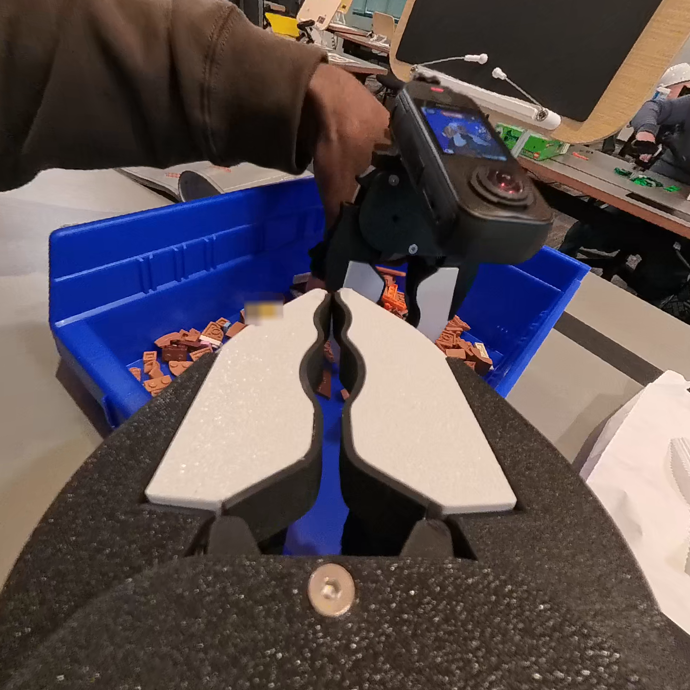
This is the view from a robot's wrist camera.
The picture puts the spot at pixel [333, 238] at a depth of 0.221 metres.
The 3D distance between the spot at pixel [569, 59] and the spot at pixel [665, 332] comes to 0.324 metres.
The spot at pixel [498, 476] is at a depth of 0.072 metres.
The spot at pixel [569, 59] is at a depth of 0.416 metres.
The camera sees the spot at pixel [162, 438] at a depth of 0.074 metres.
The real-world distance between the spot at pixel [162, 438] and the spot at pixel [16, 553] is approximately 0.174 metres.
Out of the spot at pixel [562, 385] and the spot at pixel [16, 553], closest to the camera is the spot at pixel [16, 553].
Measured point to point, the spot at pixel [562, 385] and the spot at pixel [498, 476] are 0.325 metres apart.
